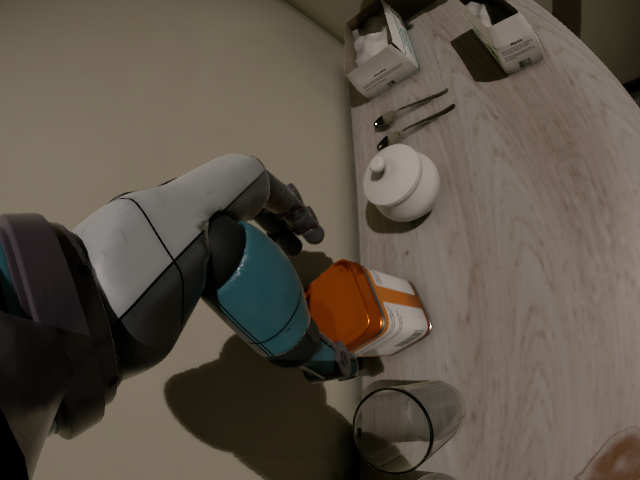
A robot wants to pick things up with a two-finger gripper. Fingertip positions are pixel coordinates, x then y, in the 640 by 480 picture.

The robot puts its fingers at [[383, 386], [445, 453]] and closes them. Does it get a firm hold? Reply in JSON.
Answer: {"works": true}

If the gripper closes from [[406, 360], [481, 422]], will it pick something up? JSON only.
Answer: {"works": false, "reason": "slips"}

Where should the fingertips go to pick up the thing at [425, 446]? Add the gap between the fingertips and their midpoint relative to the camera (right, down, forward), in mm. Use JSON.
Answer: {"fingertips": [[408, 378], [442, 454]], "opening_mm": 90, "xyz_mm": [104, 174, 225]}

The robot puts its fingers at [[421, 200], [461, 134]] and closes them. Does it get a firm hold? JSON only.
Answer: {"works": false, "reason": "finger_hits_object"}

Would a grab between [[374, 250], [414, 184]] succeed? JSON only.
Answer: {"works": false, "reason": "slips"}

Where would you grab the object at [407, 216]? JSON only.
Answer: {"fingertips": [[370, 208], [416, 145]]}

